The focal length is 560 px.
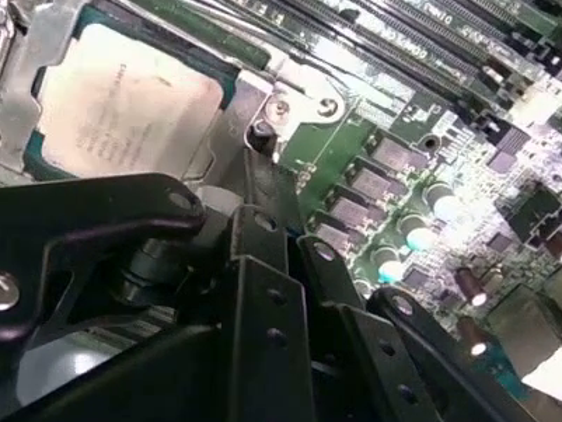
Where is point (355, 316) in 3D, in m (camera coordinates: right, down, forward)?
(0.013, 0.019, 0.104)

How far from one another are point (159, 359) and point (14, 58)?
0.098 metres

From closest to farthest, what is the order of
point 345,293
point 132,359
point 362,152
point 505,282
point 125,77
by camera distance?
1. point 132,359
2. point 345,293
3. point 125,77
4. point 362,152
5. point 505,282

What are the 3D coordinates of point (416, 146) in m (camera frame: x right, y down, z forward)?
(0.039, -0.019, 0.166)

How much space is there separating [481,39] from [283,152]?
5.9 centimetres

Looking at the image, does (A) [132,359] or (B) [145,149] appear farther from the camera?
(B) [145,149]

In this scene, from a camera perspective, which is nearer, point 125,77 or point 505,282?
point 125,77

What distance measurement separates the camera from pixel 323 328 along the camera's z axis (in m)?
0.109

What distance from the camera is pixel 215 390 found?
7.6 centimetres

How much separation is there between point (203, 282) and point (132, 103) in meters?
0.057

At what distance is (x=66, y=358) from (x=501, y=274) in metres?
0.153

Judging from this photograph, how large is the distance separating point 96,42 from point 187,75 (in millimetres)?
24

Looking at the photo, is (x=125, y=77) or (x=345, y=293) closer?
(x=345, y=293)

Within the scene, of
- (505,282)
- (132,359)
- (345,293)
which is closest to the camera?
(132,359)

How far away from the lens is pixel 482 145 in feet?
0.547

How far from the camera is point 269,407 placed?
0.234ft

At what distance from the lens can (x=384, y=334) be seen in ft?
0.337

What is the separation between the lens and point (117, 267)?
0.348 ft

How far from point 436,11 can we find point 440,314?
104 mm

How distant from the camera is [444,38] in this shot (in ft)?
0.481

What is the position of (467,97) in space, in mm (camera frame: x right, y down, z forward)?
(49, -30, 153)

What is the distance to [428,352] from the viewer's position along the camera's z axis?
0.375 feet

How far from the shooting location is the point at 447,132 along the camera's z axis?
0.539 feet
